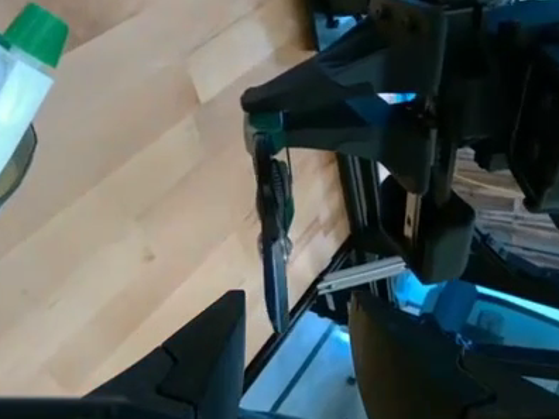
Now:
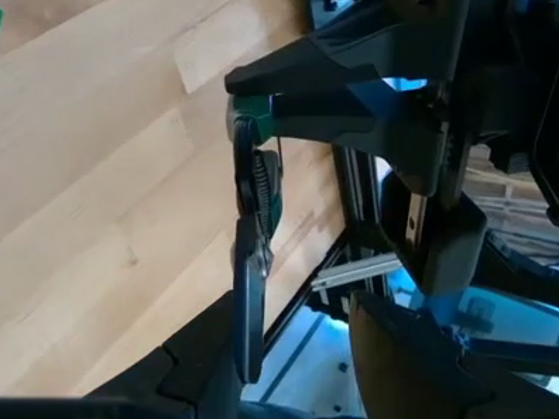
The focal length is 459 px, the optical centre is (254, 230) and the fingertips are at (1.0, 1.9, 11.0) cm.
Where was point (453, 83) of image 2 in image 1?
[438, 96]
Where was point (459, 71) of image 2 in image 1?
[442, 85]
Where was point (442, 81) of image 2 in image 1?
[429, 94]
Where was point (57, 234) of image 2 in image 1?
[83, 229]
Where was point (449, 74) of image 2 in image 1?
[434, 88]
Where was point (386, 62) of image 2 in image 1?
[379, 80]
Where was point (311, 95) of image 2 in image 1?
[316, 110]
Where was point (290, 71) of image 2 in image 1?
[296, 90]
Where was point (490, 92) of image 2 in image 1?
[469, 102]
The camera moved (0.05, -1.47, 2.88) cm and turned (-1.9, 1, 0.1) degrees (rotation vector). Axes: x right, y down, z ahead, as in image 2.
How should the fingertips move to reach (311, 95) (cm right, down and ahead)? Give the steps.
Same point in image 1: (316, 110)
Lens distortion: small
With the camera's turn undone = (316, 110) rotated by (1.9, -1, -0.1) degrees = (308, 94)
Disparity in x = 308 − 311 = -3 px, too small to triangulate
Estimated depth ≈ 17.4 cm
Right of the camera = (x − centre x) × depth ÷ focal length = (311 − 254) × 17.4 ÷ 459 = 2.2 cm
Down from the camera = (y − centre y) × depth ÷ focal length = (95 − 230) × 17.4 ÷ 459 = -5.1 cm
From the fingertips = (right, down, depth) − fingertips = (2.2, -5.1, 17.4) − (1.0, 1.9, 11.0) = (1.2, -7.0, 6.4) cm
Between the fingers? no
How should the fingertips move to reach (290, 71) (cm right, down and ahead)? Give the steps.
Same point in image 1: (296, 90)
Lens distortion: small
With the camera's turn undone = (296, 90) rotated by (1.9, -1, -0.1) degrees = (288, 73)
Disparity in x = 288 − 290 = -2 px, too small to triangulate
Estimated depth ≈ 16.4 cm
Right of the camera = (x − centre x) × depth ÷ focal length = (290 − 254) × 16.4 ÷ 459 = 1.3 cm
Down from the camera = (y − centre y) × depth ÷ focal length = (71 − 230) × 16.4 ÷ 459 = -5.7 cm
From the fingertips = (right, down, depth) − fingertips = (1.3, -5.7, 16.4) − (1.0, 1.9, 11.0) = (0.3, -7.6, 5.4) cm
Between the fingers? no
